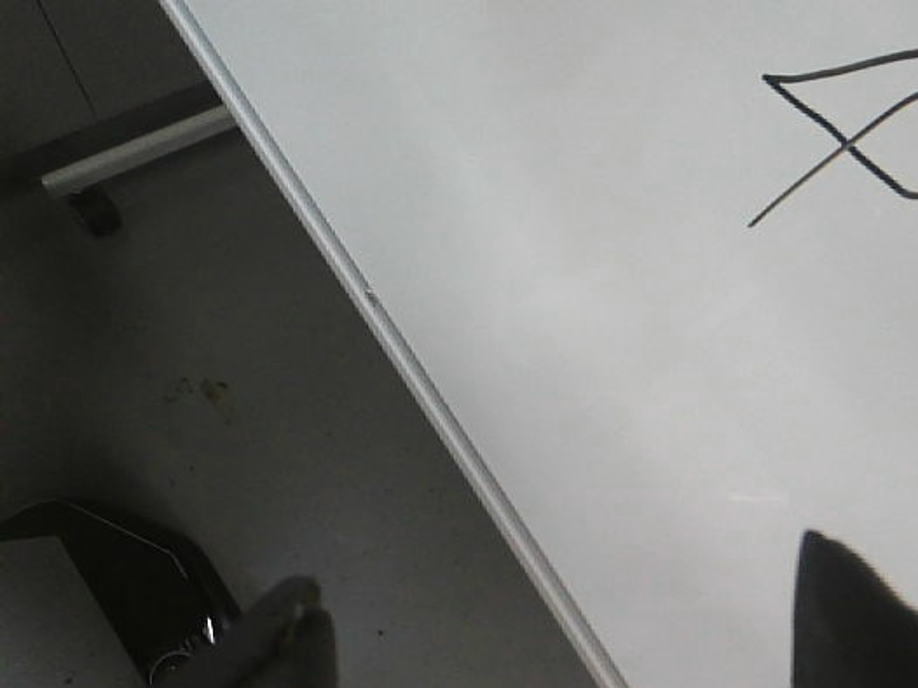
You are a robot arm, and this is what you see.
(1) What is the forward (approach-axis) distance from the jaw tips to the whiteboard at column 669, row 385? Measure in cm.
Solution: 25.8 cm.
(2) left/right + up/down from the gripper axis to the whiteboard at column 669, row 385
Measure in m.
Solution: 0.050 m right, 0.056 m down.
